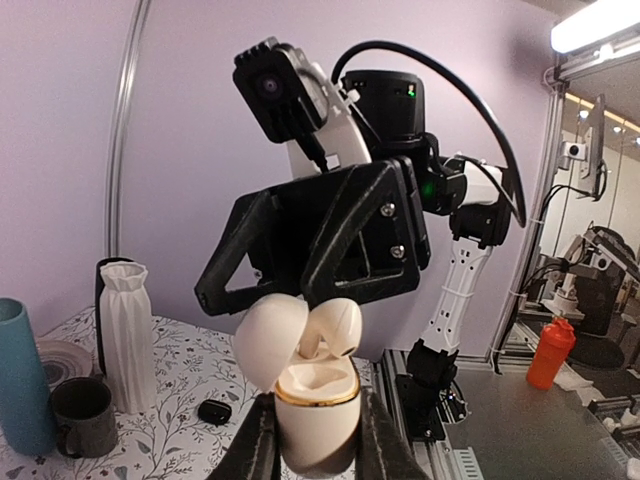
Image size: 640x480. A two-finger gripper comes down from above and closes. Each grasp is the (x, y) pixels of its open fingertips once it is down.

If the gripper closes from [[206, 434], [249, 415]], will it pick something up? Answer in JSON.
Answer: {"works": false, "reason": "slips"}

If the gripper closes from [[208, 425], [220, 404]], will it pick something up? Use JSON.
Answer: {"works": true}

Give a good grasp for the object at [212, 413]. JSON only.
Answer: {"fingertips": [[192, 404], [237, 424]]}

